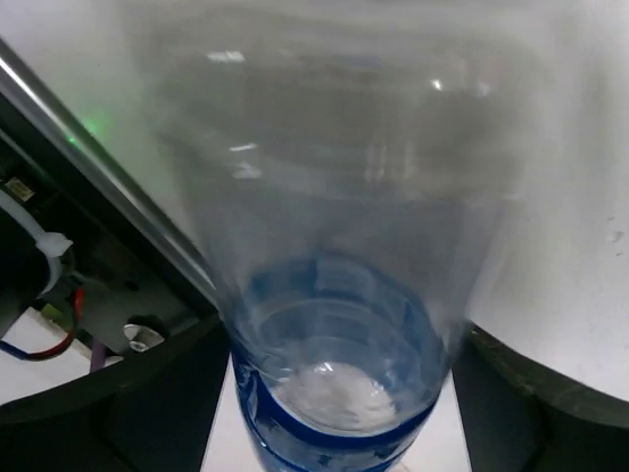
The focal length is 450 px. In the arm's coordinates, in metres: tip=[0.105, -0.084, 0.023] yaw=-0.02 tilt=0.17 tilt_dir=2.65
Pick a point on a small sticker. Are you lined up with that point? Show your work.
Small sticker: pixel (24, 193)
Where the gripper would land: (337, 327)
Error right in the image ≈ -0.102 m
Error up in the image ≈ 0.037 m
Image right, in the arm's axes = (cos(yaw), sin(yaw)) = (cos(-0.02), sin(-0.02)) = (1.000, -0.020)
Image up, in the arm's axes = (-sin(yaw), cos(yaw)) = (0.020, 1.000)
Move = error right × image right + error up × image up = -0.102 × (1.000, -0.020) + 0.037 × (0.020, 1.000) = (-0.101, 0.039) m
New position = tip + move = (0.105, -0.084) + (-0.101, 0.039) = (0.004, -0.045) m
Length of the move = √((-0.101)² + 0.039²) = 0.108 m
Lined up (within 0.02 m)? 0.108 ≥ 0.02, so no
